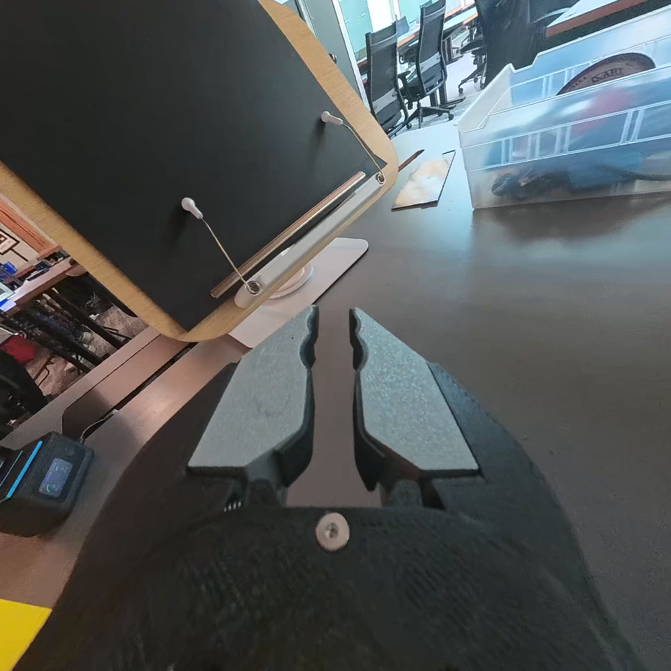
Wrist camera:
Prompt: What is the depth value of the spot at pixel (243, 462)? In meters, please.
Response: 0.065 m.

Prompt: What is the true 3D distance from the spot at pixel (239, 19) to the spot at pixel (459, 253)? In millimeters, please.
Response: 328 mm.

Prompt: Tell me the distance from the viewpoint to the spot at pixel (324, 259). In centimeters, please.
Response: 42.1 cm.

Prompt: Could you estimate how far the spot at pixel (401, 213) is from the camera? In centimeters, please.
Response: 43.7 cm.

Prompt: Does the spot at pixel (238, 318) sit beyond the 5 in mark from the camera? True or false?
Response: True.

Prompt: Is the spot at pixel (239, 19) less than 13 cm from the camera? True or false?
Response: False.

